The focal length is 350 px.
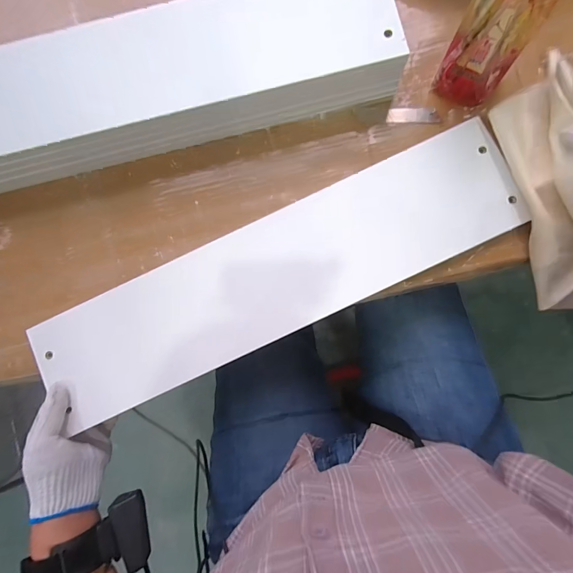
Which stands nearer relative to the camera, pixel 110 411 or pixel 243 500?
pixel 110 411

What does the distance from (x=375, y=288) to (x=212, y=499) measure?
1.105 ft

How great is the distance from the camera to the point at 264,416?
434 millimetres

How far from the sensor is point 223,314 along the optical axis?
1.225ft

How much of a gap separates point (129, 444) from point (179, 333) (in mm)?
843

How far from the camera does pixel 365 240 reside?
0.381 meters

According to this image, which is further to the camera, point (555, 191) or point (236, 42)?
point (236, 42)

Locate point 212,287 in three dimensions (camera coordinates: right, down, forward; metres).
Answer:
(-0.080, 0.001, 0.374)

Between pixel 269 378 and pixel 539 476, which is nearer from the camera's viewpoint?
pixel 539 476

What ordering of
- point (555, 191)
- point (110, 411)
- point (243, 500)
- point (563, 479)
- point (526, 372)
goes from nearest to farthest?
point (563, 479)
point (555, 191)
point (110, 411)
point (243, 500)
point (526, 372)

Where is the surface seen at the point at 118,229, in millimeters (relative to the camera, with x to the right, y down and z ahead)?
(-201, -68, 413)

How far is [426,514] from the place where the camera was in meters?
0.254

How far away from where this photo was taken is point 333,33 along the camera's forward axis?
0.393 meters

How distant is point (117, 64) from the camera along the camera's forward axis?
0.456 meters

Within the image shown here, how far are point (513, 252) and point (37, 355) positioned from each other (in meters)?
0.539

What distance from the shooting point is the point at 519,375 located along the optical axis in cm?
114.5

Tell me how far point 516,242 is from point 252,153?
1.029 feet

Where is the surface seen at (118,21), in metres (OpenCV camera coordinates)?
(-0.208, -0.328, 0.427)

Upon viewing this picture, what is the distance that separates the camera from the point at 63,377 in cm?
38.1

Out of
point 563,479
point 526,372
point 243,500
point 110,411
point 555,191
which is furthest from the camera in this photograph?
point 526,372

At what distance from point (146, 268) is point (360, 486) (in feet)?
1.040

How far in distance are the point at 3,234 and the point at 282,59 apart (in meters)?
0.404

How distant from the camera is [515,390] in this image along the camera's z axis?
115.2 centimetres
